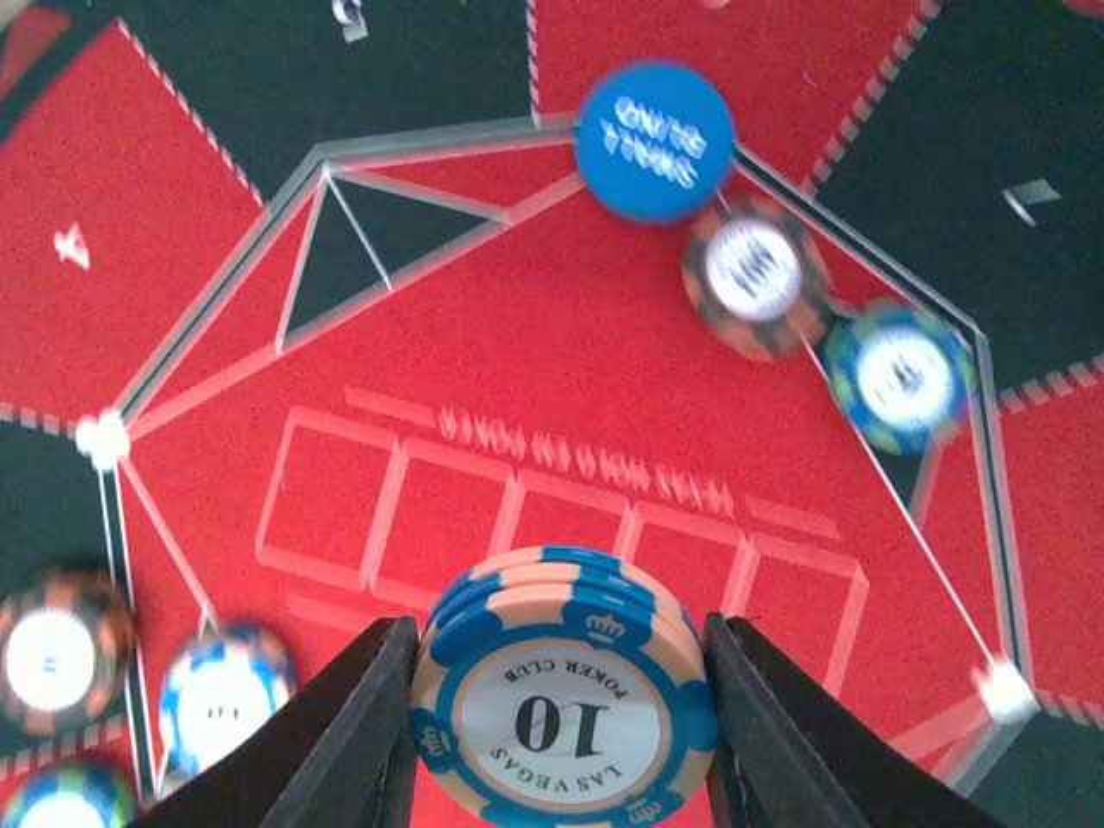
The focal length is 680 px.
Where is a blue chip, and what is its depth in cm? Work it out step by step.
Location: (658, 130)
Opposite edges: (597, 199), (712, 84)
Apparent span = √((712 - 597)² + (199 - 84)²) = 163 px
True span ≈ 5.0 cm
Distance = focal length · true span / apparent span = 680 · 5.0 / 163 = 20.9 cm
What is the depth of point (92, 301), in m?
0.212
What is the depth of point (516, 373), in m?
0.209
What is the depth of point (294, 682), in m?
0.207
